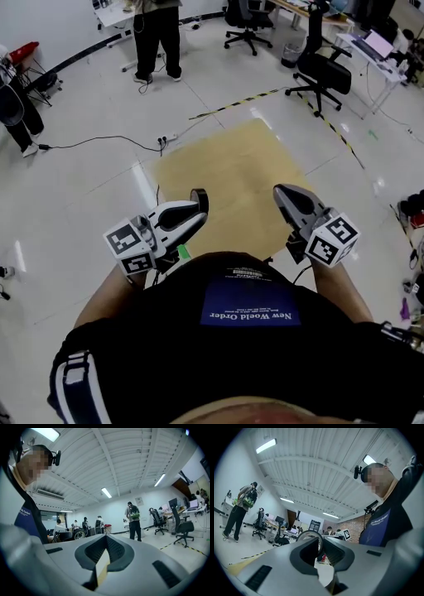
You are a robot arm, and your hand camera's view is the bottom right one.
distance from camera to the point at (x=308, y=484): 2.00 m
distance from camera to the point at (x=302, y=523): 5.71 m
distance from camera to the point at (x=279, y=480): 2.05 m
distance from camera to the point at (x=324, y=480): 1.69 m
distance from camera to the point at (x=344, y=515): 3.81 m
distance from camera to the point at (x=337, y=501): 2.55 m
